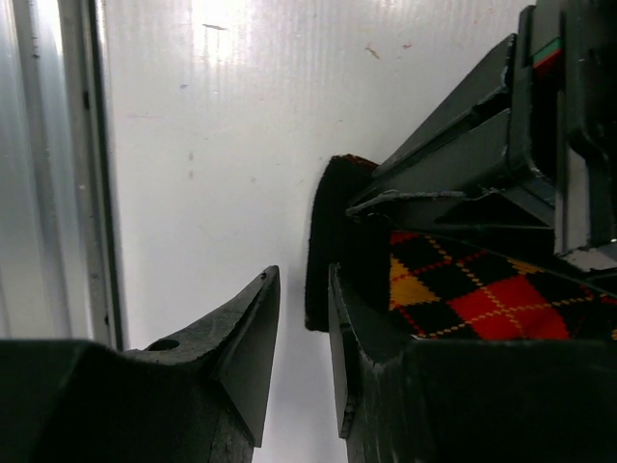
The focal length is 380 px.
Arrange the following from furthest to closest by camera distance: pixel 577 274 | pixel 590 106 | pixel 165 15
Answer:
pixel 165 15 > pixel 577 274 > pixel 590 106

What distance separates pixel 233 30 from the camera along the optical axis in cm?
15.6

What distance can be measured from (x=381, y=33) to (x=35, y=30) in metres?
0.14

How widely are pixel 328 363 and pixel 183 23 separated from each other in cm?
17.1

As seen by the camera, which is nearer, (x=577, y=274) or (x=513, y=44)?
(x=513, y=44)

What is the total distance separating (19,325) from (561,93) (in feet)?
0.78

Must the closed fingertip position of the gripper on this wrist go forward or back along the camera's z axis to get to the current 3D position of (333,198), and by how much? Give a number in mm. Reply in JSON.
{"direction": "forward", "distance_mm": 23}

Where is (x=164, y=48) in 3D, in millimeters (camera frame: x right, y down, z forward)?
(-64, -76, 157)

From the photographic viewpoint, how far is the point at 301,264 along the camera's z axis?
182mm

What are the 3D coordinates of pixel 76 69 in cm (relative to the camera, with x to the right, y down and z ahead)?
(-10.1, -6.7, 15.7)

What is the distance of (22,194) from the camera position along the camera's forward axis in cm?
16.8

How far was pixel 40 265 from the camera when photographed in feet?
0.58

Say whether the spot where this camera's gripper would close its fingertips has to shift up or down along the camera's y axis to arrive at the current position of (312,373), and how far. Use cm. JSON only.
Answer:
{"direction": "down", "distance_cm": 5.7}

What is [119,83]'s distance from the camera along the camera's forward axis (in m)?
0.16

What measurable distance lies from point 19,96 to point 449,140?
0.568 feet

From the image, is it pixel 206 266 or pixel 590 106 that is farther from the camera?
pixel 206 266

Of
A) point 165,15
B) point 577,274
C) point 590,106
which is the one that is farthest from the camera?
point 165,15

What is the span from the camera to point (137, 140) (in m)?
0.17

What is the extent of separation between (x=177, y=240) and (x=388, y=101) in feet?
0.38

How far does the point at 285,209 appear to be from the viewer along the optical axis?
176 mm

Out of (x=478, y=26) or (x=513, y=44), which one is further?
(x=478, y=26)

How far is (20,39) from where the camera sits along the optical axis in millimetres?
152

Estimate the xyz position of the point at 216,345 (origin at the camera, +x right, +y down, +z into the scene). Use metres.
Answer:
(-0.020, 0.023, 0.075)

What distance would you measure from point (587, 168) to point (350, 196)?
0.10 meters

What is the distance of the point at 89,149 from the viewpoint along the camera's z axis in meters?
0.17

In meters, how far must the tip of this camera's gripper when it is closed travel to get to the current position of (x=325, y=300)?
0.04

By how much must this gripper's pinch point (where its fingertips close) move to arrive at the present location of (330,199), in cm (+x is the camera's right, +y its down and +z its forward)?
(1.2, -3.2, 2.3)
